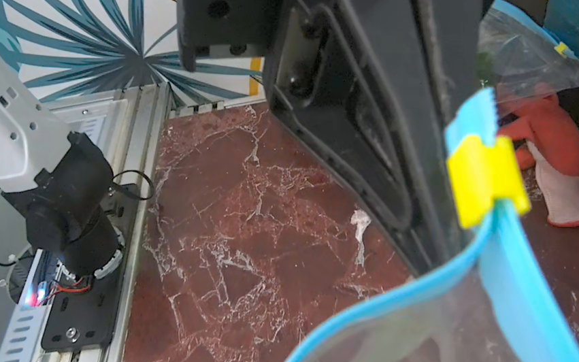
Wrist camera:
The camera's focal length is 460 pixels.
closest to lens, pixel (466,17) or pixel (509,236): pixel (509,236)
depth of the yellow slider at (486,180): 0.084 m
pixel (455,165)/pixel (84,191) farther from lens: pixel (84,191)
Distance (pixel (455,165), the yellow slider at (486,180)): 0.009 m
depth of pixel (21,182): 0.373 m
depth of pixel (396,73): 0.100 m
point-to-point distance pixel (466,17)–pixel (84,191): 0.380 m
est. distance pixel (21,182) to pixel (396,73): 0.372 m
